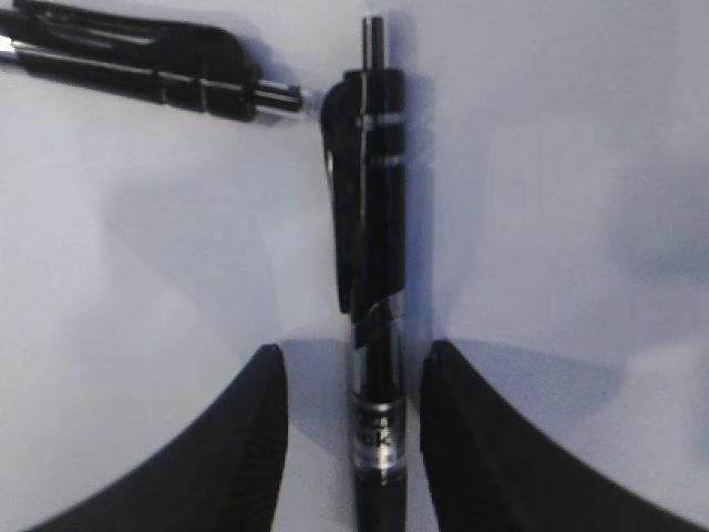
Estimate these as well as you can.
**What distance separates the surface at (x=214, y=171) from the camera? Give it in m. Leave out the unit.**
0.115

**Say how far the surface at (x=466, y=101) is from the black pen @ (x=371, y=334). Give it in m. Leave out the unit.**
0.050

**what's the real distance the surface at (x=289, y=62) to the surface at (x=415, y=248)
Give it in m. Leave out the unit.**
0.045

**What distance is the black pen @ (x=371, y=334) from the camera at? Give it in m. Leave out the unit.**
0.112

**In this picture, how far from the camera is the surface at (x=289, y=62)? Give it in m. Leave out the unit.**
0.107

